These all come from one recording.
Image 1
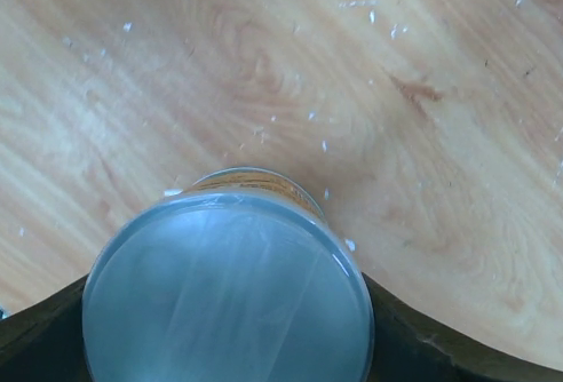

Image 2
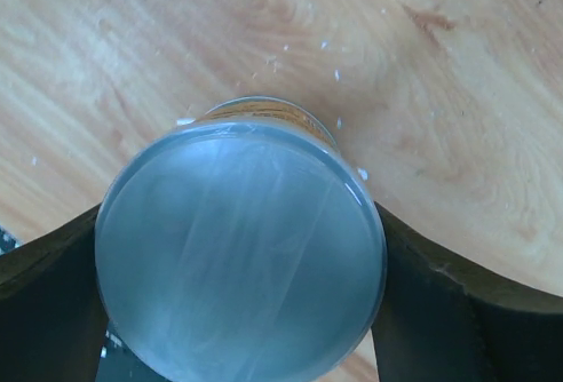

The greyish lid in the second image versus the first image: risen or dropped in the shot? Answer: risen
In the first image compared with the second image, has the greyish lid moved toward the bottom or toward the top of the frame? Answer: toward the bottom
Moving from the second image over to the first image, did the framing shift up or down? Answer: up
